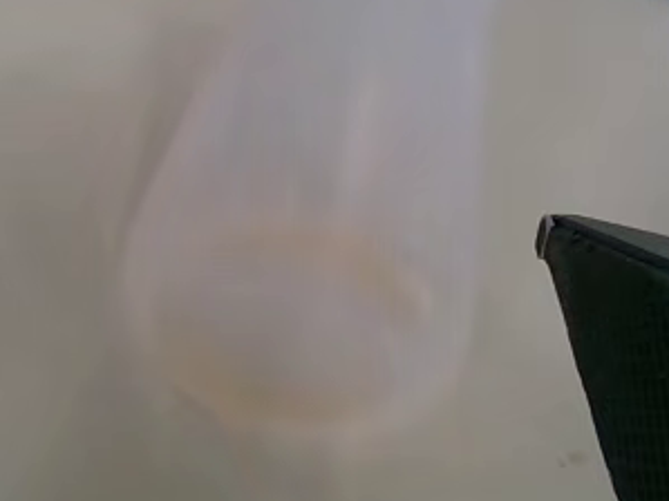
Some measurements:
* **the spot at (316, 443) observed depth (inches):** 8.2
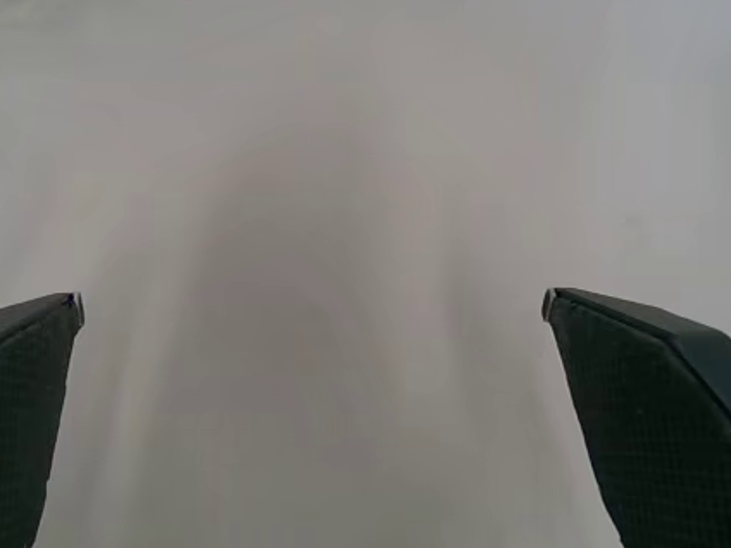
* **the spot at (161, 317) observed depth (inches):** 6.5
